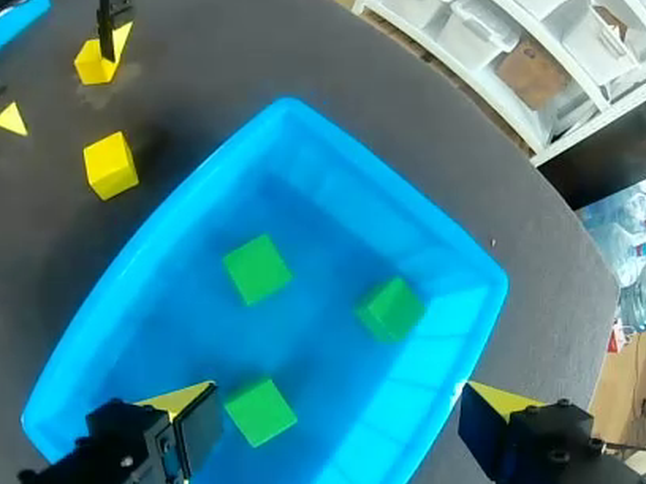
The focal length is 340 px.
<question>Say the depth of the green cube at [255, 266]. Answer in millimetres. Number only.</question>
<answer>173</answer>
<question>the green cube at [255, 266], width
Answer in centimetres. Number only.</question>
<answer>2.9</answer>
